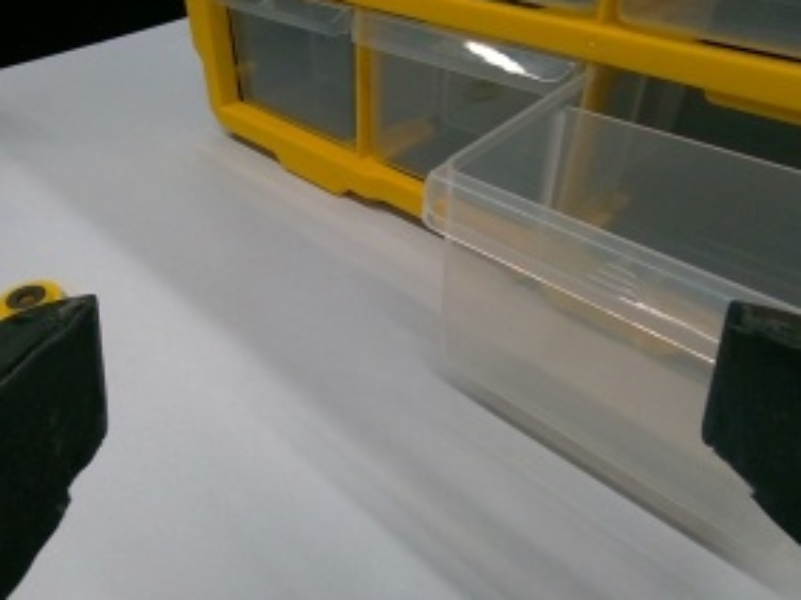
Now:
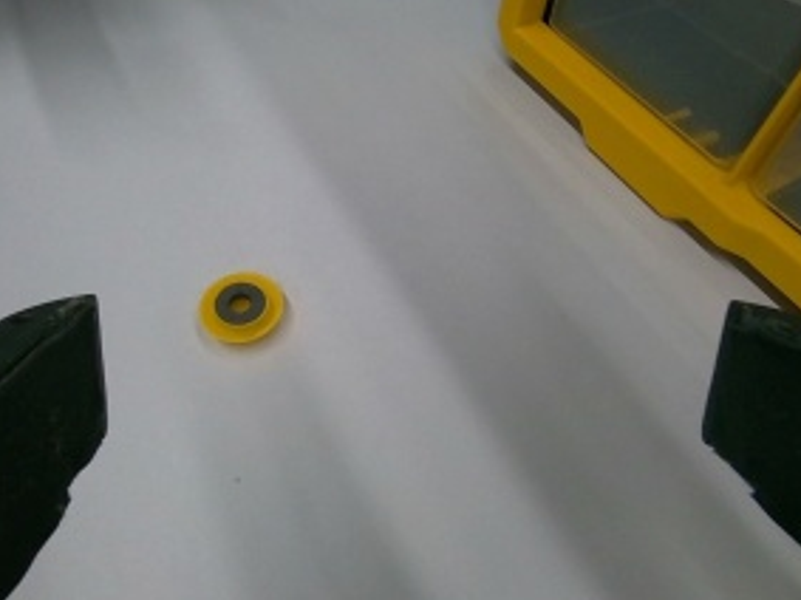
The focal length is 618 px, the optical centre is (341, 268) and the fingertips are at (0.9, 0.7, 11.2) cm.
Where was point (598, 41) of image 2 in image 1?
[280, 105]
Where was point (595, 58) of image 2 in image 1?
[276, 113]
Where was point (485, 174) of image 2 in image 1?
[213, 197]
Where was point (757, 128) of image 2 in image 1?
[355, 120]
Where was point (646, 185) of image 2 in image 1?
[321, 178]
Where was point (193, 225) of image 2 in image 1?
out of view
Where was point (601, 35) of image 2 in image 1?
[282, 102]
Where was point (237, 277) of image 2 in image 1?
[23, 284]
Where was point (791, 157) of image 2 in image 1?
[393, 135]
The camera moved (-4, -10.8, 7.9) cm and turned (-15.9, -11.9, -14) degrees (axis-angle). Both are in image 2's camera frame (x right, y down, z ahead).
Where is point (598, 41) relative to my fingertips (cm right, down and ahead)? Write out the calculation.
In image 1: (280, 105)
Lens distortion: small
Without the rotation = (280, 105) rotated by (15.9, 11.9, 14) degrees = (479, -95)
Disparity in y = -95 - 41 = -136 px
Pixels from centre = -95 - 268 = -363 px
Depth = (focal length · move down - pixels from centre · move ahead) / disparity = (618 · (-10.8) - (-363) · 7.9) / (-136) = (-6674.4 - (-2867.7)) / (-136) = -3806.7 / (-136) = 28.0 cm
Right of the camera ≈ 11.7 cm
Down from the camera ≈ -10.4 cm
From the fingertips = (right, down, depth) - fingertips = (11.7, -10.4, 28.0) - (0.9, 0.7, 11.2) = (10.8, -11.1, 16.8) cm
Would closing now pinch that exact spot? no
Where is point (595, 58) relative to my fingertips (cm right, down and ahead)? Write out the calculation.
In image 1: (276, 113)
Lens distortion: small
Without the rotation = (276, 113) rotated by (15.9, 11.9, 14) degrees = (472, -86)
Disparity in y = -86 - 58 = -144 px
Pixels from centre = -86 - 268 = -354 px
Depth = (focal length · move down - pixels from centre · move ahead) / disparity = (618 · (-10.8) - (-354) · 7.9) / (-144) = (-6674.4 - (-2796.6)) / (-144) = -3877.8 / (-144) = 26.9 cm
Right of the camera ≈ 11.2 cm
Down from the camera ≈ -9.2 cm
From the fingertips = (right, down, depth) - fingertips = (11.2, -9.2, 26.9) - (0.9, 0.7, 11.2) = (10.3, -9.9, 15.7) cm
Would closing now pinch that exact spot? no
